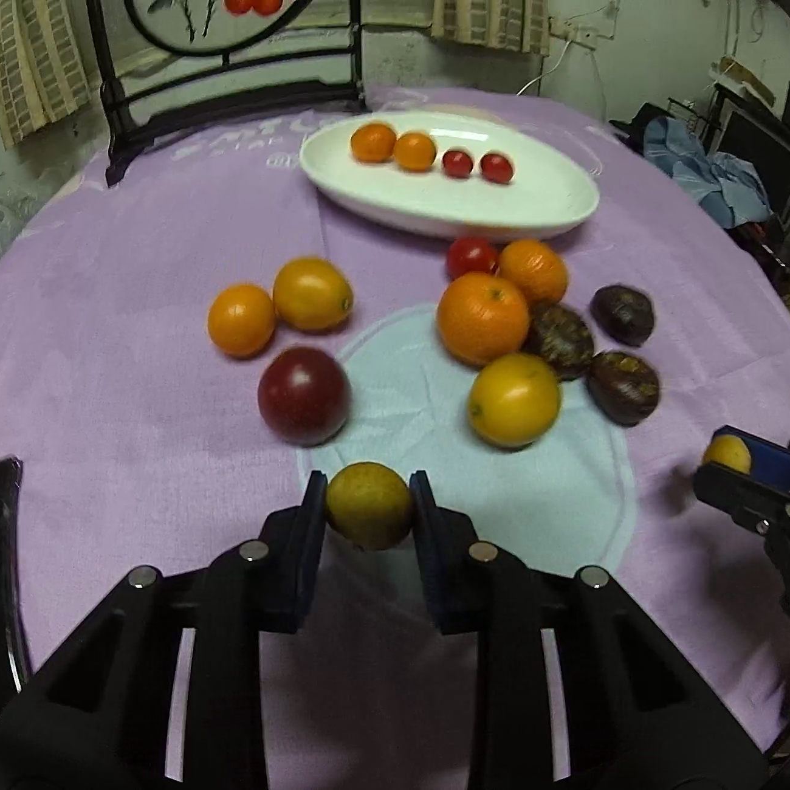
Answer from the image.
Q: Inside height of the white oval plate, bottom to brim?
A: about 3 cm
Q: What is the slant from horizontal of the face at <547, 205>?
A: about 10°
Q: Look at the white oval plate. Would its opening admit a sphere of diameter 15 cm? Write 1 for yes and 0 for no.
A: 1
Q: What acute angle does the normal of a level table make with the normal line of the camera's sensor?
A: about 32°
